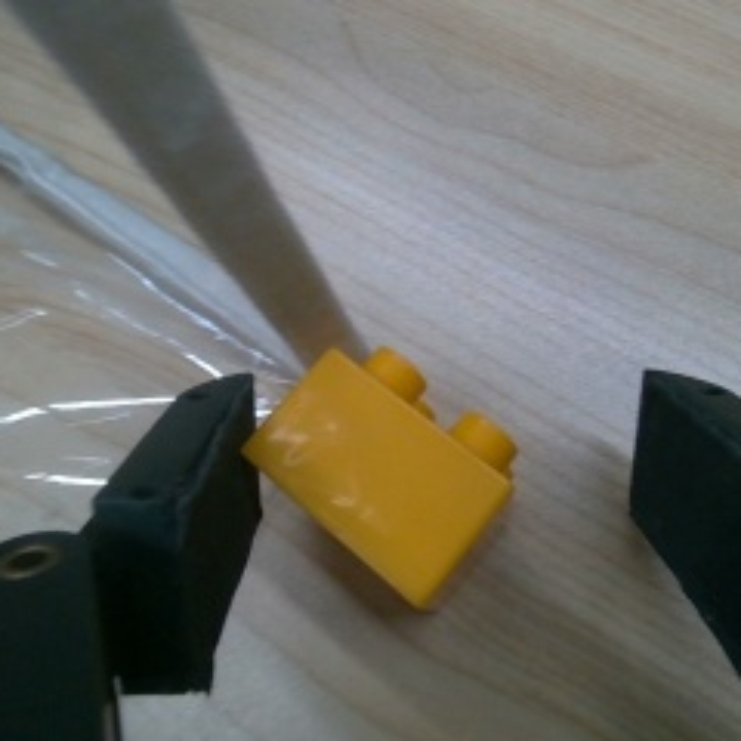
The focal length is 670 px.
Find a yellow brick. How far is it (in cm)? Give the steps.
Pixel: (381, 477)
Endpoints: (304, 382), (477, 535)
Span in the image = √((477 - 304)² + (535 - 382)²) = 231 px
Real span ≈ 3.0 cm
Depth = focal length × real span / span in the image = 670 × 3.0 / 231 = 8.7 cm
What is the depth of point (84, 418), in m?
0.13
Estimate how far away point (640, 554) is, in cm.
10.7
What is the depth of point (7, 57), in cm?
16.7
